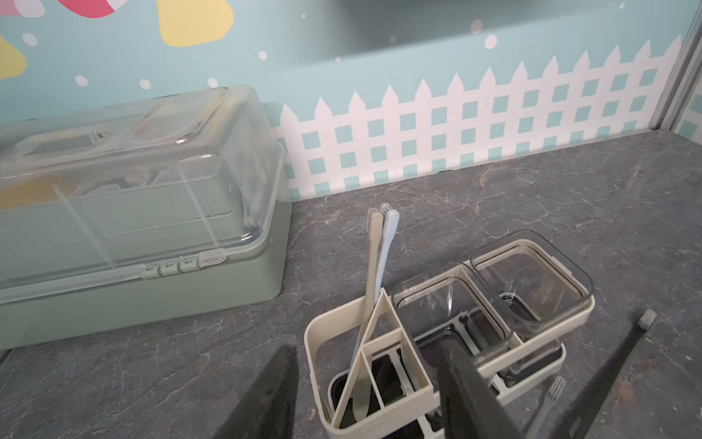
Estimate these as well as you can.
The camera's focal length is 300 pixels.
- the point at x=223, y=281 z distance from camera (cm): 35.7
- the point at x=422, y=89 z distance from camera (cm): 50.8
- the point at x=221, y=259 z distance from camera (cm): 31.7
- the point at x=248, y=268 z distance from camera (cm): 34.6
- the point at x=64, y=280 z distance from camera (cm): 32.4
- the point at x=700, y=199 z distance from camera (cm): 42.0
